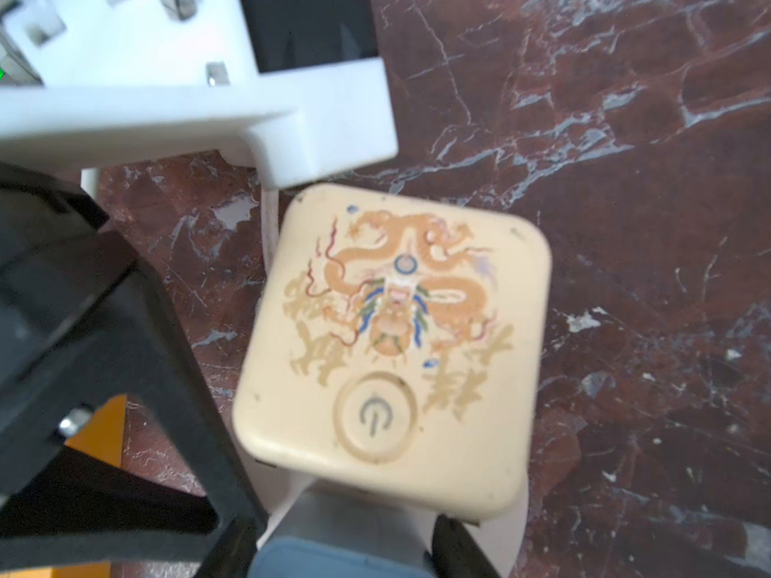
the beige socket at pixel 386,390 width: 2.3 in
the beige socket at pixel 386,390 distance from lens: 3.0 in
